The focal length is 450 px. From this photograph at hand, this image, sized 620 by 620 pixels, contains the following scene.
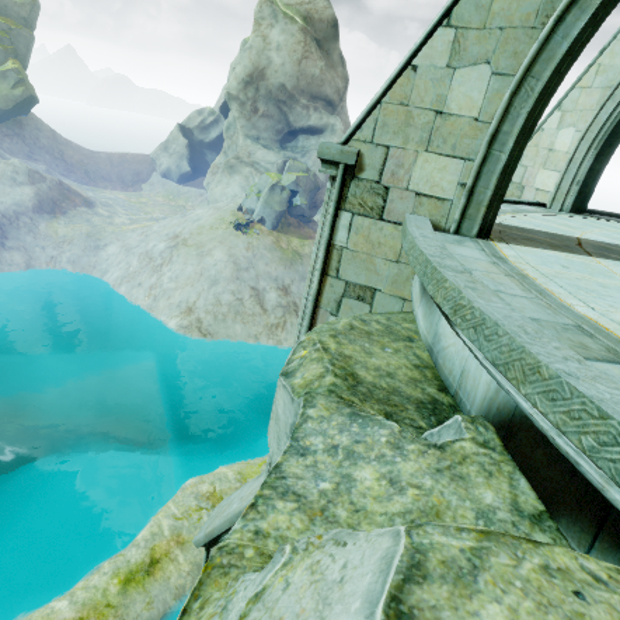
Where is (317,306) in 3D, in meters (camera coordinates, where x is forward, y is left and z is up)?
(5.71, -0.07, 0.08)

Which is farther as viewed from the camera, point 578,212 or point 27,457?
point 27,457

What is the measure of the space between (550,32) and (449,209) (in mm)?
1768

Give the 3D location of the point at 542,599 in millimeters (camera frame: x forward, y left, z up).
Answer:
(1251, -560, -701)

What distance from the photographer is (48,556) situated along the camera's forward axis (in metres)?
16.8

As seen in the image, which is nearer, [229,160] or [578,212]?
[578,212]

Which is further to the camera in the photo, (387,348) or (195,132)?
(195,132)

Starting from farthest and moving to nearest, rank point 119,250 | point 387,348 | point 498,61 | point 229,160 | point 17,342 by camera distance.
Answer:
1. point 229,160
2. point 119,250
3. point 17,342
4. point 498,61
5. point 387,348

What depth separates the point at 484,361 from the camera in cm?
265

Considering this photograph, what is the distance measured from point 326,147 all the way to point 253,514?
3.96 meters

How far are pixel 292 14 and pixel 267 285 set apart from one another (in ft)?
97.8

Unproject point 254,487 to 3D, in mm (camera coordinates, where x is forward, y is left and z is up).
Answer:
(7457, 931, -2792)

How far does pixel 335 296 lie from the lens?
220 inches

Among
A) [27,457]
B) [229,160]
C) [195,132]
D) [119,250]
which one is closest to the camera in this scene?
[27,457]

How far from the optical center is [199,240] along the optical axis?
1460 inches

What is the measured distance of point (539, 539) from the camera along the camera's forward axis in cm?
212

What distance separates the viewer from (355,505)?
7.21 ft

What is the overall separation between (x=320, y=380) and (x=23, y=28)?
71451 mm

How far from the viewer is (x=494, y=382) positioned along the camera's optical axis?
273 cm

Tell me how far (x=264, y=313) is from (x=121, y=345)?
10877mm

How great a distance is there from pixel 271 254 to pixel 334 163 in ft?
107

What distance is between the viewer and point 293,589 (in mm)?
1432

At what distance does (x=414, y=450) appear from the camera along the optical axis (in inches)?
97.6
